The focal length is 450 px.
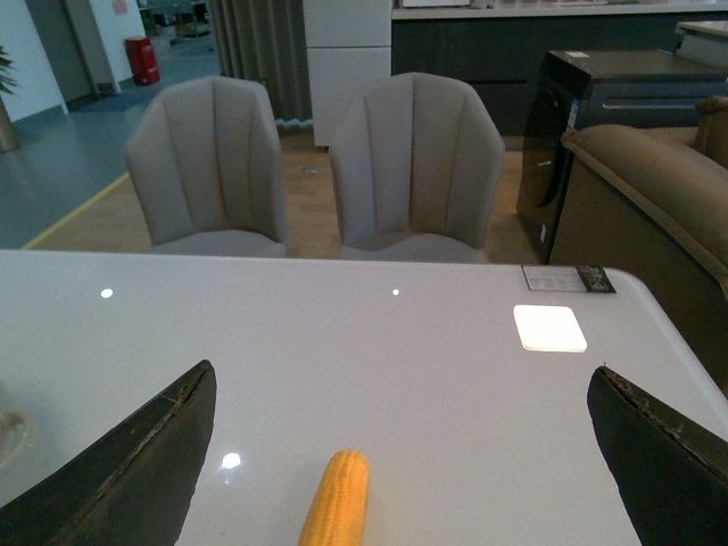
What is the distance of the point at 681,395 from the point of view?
0.55 metres

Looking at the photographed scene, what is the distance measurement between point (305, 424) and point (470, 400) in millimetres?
196

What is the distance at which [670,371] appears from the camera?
1.922 feet

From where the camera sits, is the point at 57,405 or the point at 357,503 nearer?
the point at 357,503

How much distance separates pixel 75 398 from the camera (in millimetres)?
545

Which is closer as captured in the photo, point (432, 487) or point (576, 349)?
point (432, 487)

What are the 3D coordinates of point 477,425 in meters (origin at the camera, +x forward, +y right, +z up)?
(0.508, 0.127, -0.166)

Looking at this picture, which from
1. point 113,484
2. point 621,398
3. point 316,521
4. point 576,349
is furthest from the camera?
point 576,349

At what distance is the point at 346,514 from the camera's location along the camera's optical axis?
14.27 inches

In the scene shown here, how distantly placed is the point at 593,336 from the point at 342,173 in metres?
0.76

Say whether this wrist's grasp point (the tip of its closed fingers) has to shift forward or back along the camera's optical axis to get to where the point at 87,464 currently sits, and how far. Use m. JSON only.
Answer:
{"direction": "back", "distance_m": 0.032}

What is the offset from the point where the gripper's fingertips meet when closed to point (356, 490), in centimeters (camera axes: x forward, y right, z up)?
(28.7, -1.4, -16.0)

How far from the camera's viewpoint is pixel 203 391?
9.2cm

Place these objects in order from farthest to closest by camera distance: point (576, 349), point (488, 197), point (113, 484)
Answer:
point (488, 197) → point (576, 349) → point (113, 484)

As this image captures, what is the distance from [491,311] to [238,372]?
0.38m

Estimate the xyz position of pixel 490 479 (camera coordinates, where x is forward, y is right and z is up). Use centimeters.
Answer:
(44.9, 12.6, -20.1)

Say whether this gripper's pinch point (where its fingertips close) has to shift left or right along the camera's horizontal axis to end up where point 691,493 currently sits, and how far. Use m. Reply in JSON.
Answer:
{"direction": "right", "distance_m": 0.045}

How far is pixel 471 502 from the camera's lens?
428mm

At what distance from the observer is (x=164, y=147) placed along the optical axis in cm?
124.7

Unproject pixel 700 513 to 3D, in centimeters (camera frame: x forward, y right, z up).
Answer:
(7.2, 5.3, -3.7)

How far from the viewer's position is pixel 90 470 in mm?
67

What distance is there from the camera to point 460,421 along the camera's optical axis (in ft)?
1.68

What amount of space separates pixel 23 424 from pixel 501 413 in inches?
18.59

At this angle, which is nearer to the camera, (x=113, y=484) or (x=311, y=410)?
(x=113, y=484)

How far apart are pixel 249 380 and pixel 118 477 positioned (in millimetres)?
527

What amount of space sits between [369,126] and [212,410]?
116.1 cm

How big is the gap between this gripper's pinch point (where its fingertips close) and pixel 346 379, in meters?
0.48
